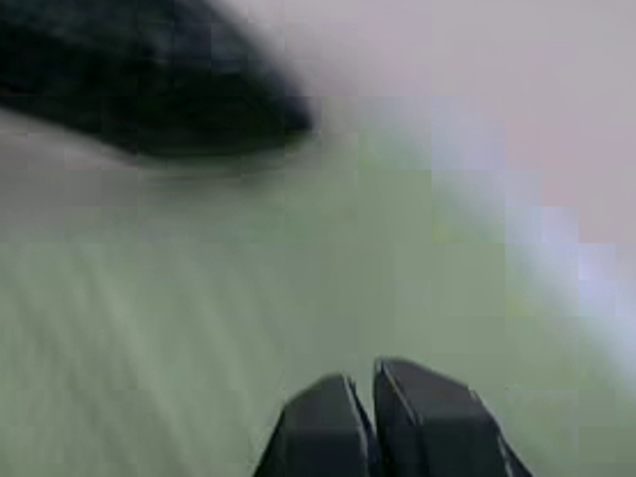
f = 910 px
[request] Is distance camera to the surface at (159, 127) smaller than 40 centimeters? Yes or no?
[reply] Yes.
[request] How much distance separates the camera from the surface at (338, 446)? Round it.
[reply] Approximately 7 centimeters.
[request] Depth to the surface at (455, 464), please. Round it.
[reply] I'd say 7 centimeters.
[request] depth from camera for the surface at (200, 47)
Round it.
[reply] That's 17 centimeters.
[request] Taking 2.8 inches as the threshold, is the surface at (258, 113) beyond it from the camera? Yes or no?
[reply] Yes.
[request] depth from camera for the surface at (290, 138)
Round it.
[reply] Approximately 18 centimeters.
